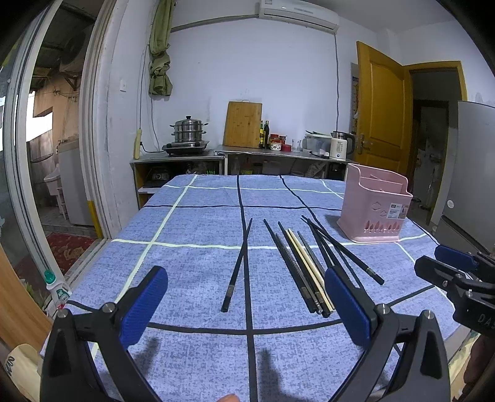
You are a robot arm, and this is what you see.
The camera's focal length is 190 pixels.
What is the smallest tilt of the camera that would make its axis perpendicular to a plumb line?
roughly 22 deg
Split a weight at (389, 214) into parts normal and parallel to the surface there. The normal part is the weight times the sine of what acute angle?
roughly 2 deg
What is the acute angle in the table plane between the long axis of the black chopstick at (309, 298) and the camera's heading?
roughly 15 deg
